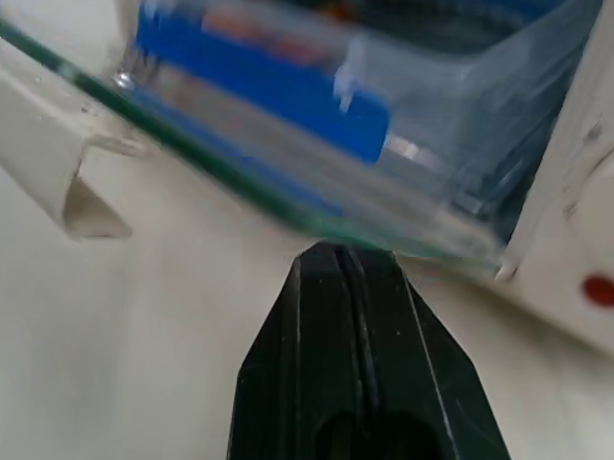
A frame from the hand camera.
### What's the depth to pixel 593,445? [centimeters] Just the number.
16.2

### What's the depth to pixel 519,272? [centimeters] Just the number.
18.3

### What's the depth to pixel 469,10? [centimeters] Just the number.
33.6

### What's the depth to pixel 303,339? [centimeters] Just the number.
6.6

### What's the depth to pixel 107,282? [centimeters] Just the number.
21.3

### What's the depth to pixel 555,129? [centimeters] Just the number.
15.4

